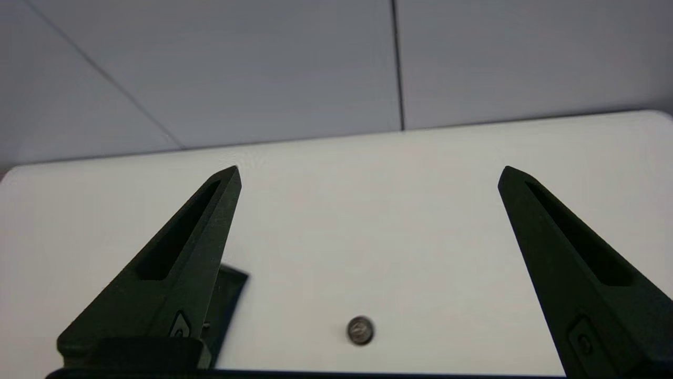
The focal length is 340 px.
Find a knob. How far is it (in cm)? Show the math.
Pixel: (360, 330)
Edges: (348, 336), (373, 325)
Apparent span = √((373 − 348)² + (336 − 325)²) = 27 px
Actual span ≈ 3.3 cm
Distance = focal length × actual span ÷ apparent span = 340 × 3.3 ÷ 27 = 41.6 cm
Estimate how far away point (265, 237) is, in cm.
51.8
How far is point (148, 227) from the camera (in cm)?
57.4
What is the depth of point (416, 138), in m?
0.548
